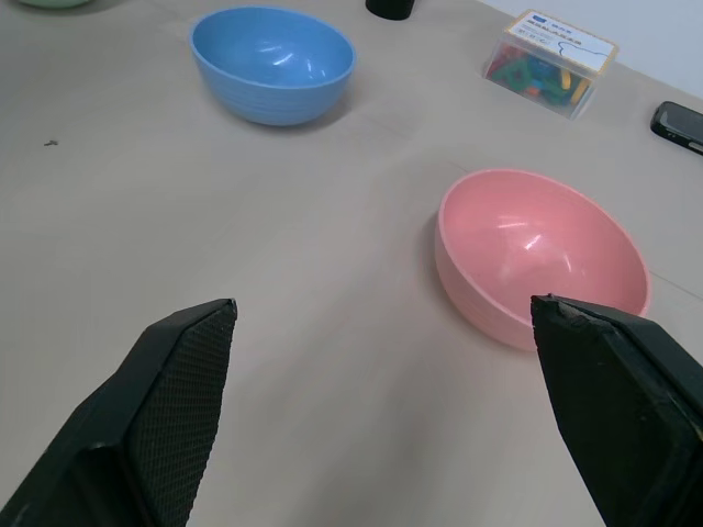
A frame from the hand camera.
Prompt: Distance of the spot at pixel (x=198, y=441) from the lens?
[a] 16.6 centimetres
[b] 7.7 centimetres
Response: b

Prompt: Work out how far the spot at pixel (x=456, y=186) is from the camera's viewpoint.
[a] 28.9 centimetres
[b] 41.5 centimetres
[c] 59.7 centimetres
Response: a

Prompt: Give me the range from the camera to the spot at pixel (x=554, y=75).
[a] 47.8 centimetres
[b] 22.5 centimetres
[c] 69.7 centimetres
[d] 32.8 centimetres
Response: a

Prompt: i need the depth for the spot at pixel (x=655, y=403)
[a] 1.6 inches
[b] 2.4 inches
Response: b

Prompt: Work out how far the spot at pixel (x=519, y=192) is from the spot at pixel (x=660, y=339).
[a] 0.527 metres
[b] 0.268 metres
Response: b

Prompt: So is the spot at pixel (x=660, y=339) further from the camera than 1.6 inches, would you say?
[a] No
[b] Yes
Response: b

